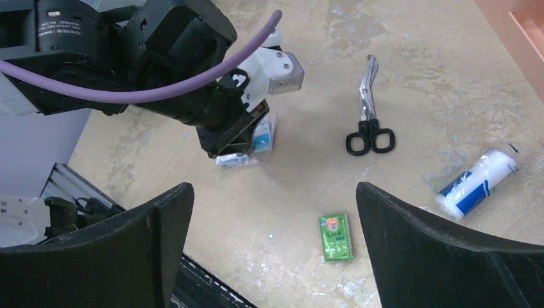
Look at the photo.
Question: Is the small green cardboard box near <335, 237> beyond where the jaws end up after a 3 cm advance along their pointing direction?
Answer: Yes

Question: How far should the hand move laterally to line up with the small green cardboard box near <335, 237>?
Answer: 75 mm right

